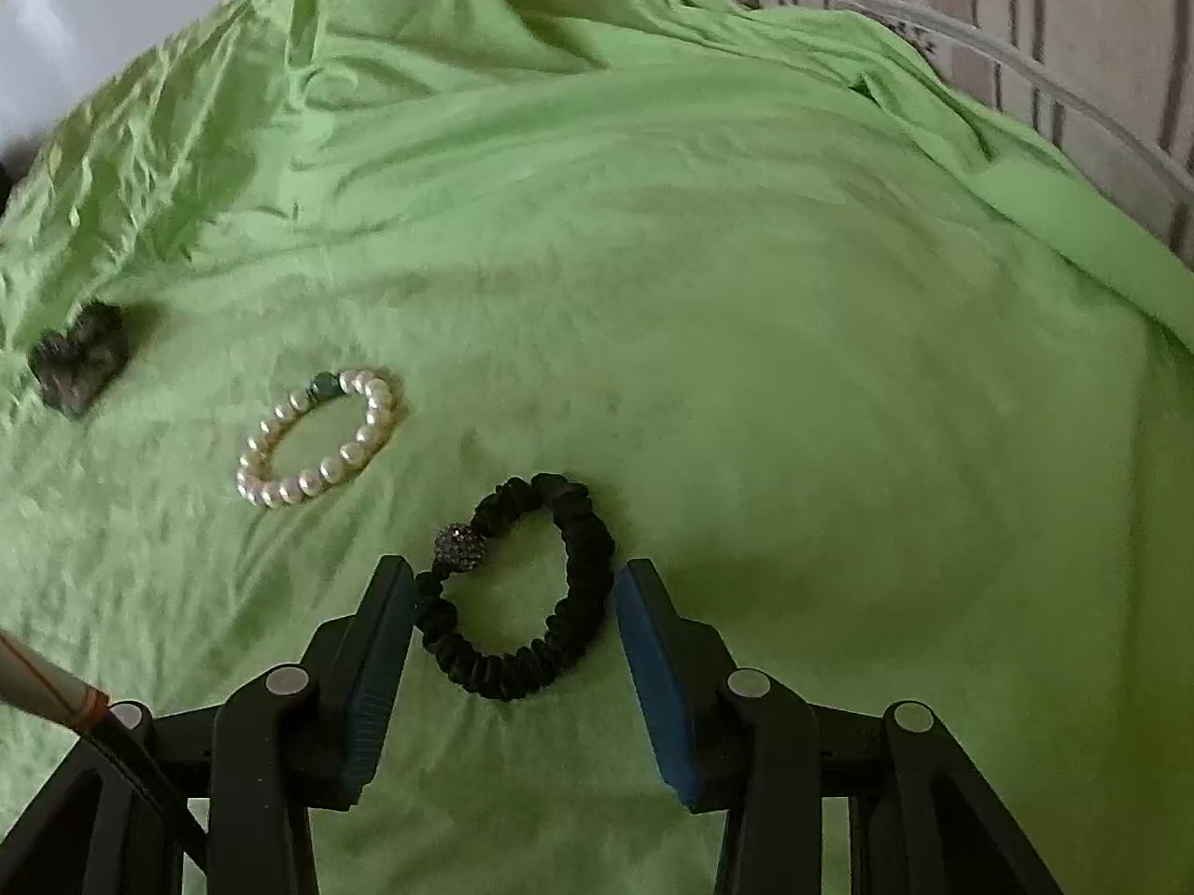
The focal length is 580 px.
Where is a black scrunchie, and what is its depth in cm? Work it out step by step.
Pixel: (579, 570)
Edge pixels: (435, 659), (603, 520)
Size in pixels = sqrt((603 - 435)^2 + (659 - 520)^2) = 218 px
Physical size ≈ 5.5 cm
Depth = focal length * physical size / size in pixels = 580 * 5.5 / 218 = 14.6 cm
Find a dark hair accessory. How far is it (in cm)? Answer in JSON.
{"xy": [79, 358], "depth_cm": 34.3}
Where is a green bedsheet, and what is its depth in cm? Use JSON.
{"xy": [710, 245], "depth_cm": 17.4}
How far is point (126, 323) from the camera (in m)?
0.38
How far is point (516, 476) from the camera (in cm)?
16.4
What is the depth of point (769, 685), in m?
0.08
